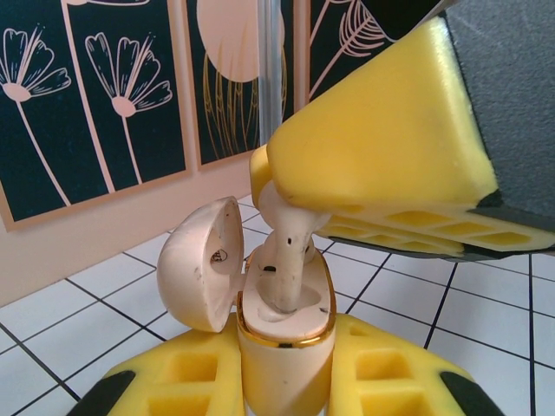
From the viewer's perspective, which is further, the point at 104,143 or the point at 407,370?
the point at 104,143

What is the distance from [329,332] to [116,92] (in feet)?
1.923

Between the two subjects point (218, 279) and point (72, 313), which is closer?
point (218, 279)

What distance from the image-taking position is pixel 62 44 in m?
0.469

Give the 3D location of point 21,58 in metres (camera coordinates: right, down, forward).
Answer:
(-0.326, -0.194, 0.435)

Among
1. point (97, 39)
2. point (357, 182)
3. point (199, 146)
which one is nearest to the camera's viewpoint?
point (357, 182)

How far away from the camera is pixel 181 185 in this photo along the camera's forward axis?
27.36 inches

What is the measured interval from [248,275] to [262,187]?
22 mm

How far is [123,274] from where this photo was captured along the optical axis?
541 millimetres

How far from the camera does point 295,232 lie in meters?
0.070

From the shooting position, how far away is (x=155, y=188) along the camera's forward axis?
2.111ft

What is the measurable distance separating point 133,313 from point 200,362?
43.4 centimetres

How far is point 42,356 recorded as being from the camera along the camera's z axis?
0.384m

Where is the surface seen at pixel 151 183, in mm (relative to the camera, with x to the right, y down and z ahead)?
(-230, -49, 632)

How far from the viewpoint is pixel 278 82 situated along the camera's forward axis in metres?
0.830

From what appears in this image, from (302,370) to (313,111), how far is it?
5.1cm

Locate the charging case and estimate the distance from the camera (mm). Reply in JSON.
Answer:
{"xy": [286, 342], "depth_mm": 66}

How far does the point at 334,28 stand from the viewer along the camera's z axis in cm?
73.0
